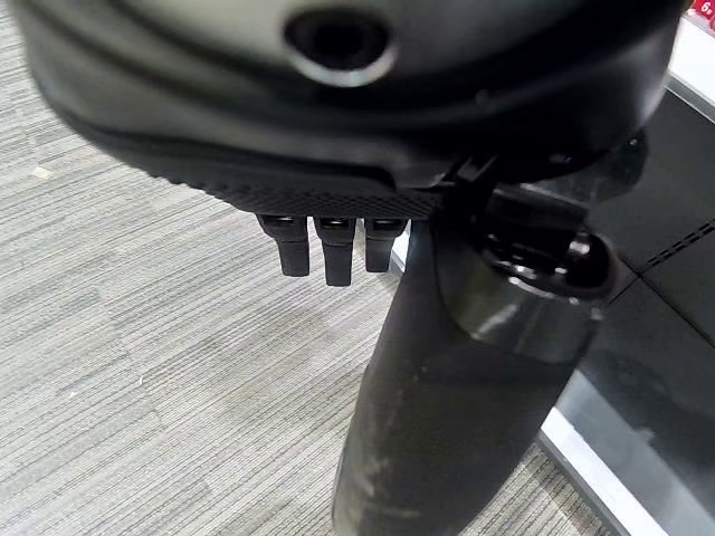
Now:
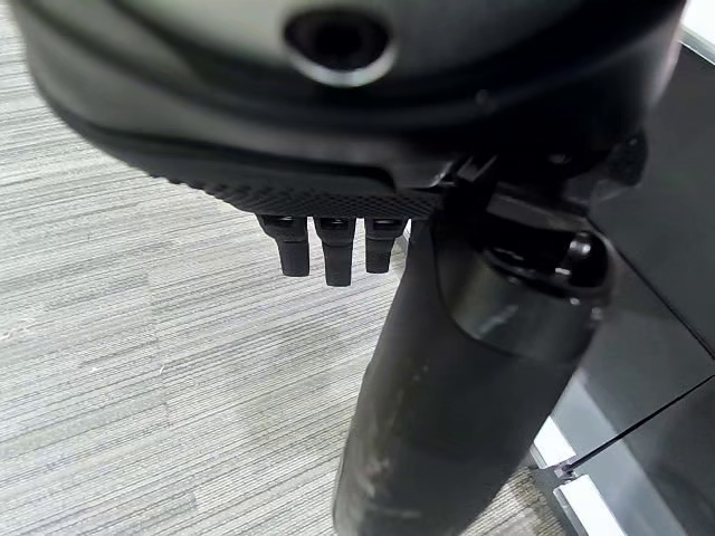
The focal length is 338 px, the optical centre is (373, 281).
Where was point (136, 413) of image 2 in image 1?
[128, 425]
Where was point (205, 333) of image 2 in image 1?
[174, 336]
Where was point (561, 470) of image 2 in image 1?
hidden
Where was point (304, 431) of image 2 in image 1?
[294, 404]
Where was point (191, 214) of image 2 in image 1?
[126, 219]
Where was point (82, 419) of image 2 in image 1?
[75, 443]
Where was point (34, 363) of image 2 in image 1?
[7, 402]
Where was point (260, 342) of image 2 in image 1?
[233, 333]
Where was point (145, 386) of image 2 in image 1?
[129, 399]
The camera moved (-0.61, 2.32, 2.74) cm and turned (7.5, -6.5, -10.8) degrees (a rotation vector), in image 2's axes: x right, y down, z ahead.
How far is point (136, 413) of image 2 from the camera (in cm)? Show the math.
Same point in image 1: (128, 425)
Lens distortion: small
Corrected for the turn = (128, 425) rotated by (-7.5, 6.5, 10.8) degrees = (145, 421)
Parallax in x = 145 - 136 = 9 px, too small to triangulate
Depth: about 46.6 cm
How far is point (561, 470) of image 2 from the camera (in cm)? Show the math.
Same point in image 1: hidden, so can't triangulate
Depth: about 42.6 cm
